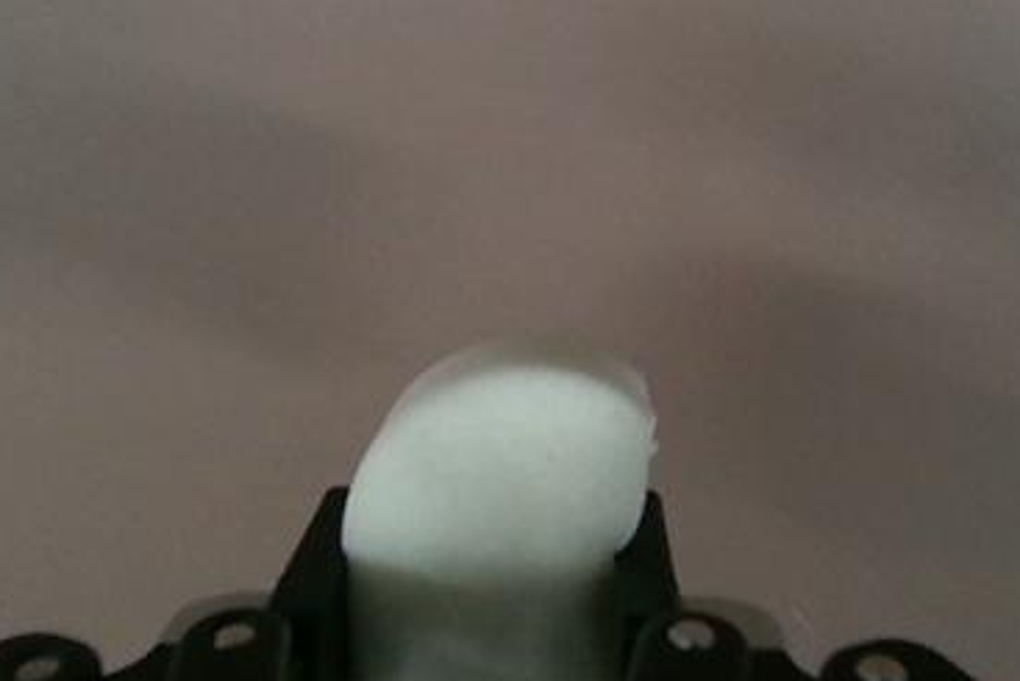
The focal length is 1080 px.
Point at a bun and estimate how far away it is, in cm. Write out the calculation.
Position in the image: (490, 551)
Edges: (348, 565), (597, 610)
Span in the image = sqrt((597 - 348)^2 + (610 - 565)^2) = 253 px
True span ≈ 3.3 cm
Distance from the camera = focal length * true span / span in the image = 1080 * 3.3 / 253 = 14.1 cm
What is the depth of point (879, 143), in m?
0.26
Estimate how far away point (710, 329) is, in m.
0.27
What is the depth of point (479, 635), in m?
0.13
